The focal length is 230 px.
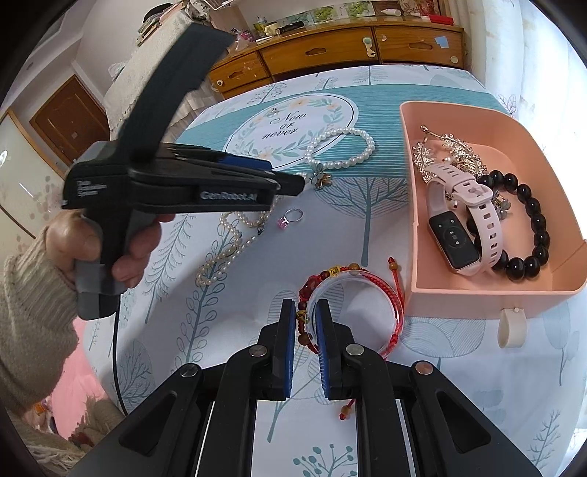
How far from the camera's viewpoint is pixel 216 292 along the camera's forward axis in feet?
0.597

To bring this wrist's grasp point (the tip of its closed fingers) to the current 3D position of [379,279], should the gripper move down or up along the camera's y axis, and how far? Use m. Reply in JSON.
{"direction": "up", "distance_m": 0.020}

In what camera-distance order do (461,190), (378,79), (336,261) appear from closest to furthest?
1. (461,190)
2. (336,261)
3. (378,79)

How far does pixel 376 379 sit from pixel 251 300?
124mm

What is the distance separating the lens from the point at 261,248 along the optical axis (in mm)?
188

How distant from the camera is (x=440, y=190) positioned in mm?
131

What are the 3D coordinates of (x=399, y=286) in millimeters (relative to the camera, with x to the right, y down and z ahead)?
(62, 22, 135)

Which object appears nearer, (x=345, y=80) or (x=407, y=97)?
(x=407, y=97)

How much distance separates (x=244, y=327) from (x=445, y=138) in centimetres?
23.9

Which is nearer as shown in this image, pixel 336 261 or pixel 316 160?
pixel 336 261

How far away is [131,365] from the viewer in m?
0.178

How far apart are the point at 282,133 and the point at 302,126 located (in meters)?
0.029

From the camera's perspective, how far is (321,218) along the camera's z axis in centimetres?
18.2

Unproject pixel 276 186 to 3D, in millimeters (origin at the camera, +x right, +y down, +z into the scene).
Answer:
(-15, -38, 124)

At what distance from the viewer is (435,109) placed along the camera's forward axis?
150 millimetres

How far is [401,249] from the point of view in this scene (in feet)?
0.480

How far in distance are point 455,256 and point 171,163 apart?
0.569 ft

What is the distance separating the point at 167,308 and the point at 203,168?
16.3 centimetres

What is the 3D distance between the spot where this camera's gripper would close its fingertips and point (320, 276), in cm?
2.4

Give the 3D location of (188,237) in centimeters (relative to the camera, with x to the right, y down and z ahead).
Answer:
(-13.1, -1.7, 23.2)

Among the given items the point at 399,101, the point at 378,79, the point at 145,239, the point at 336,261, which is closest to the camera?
the point at 145,239

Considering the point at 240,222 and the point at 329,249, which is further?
the point at 240,222

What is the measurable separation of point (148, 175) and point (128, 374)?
24.2cm

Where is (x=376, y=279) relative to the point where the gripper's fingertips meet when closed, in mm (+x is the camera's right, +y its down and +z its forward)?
(44, -20, 2)

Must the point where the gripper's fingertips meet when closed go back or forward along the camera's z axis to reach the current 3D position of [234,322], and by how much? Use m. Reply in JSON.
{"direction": "forward", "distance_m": 0.034}

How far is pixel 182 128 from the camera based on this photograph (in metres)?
1.107

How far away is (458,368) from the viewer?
97 millimetres
